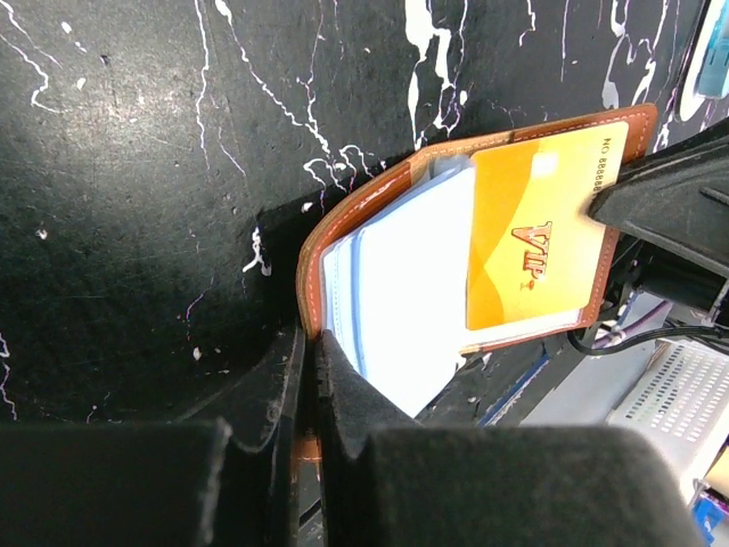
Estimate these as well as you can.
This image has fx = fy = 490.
Q1. Find the distance between the orange-gold credit card seen at <537, 227> and the camera.
[A] 9.1 centimetres
[B] 18.8 centimetres
A1. B

Q2. Is the surface at <707, 148> less than 24 centimetres away from where the picture was taken?
[A] Yes
[B] No
A2. A

Q3. Please determine how far apart the orange-gold credit card seen at <537, 227> and the surface at <707, 148> are.
[A] 6.2 centimetres
[B] 3.4 centimetres
A3. A

Q4. between the surface at <612, 342> and the surface at <237, 155> which is further from camera
[A] the surface at <237, 155>
[B] the surface at <612, 342>
A4. B

Q5. the depth at the surface at <246, 166>?
[A] 21.1 centimetres
[B] 11.8 centimetres
A5. B

Q6. Please compute the straight-line distance between the surface at <612, 342> and the surface at <437, 399>.
[A] 233.7 centimetres
[B] 58.9 centimetres
[C] 29.6 centimetres
[D] 117.3 centimetres
A6. C

Q7. does the surface at <44, 52> sit further than 13 centimetres away from the lens
[A] Yes
[B] No
A7. B

Q8. farther from camera: the surface at <437, 399> than the surface at <420, 52>?
[A] No
[B] Yes
A8. B

